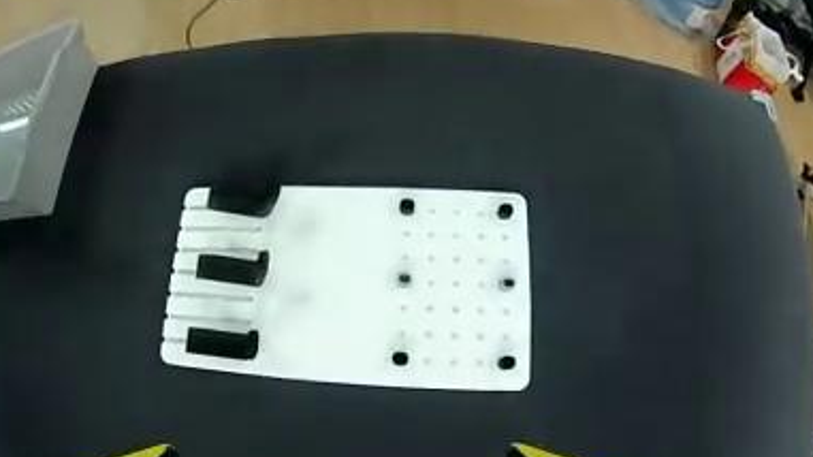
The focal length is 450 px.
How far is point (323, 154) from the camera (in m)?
0.387
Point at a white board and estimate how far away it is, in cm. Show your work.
Position in the image: (372, 287)
Opposite edges: (345, 383), (352, 189)
Apparent size = sqrt((352 - 345)**2 + (383 - 189)**2) = 194 px
Physical size ~ 15.7 cm
Distance from the camera = focal length * physical size / apparent size = 450 * 15.7 / 194 = 36.4 cm
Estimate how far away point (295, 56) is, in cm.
41.9
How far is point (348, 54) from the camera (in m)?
0.412
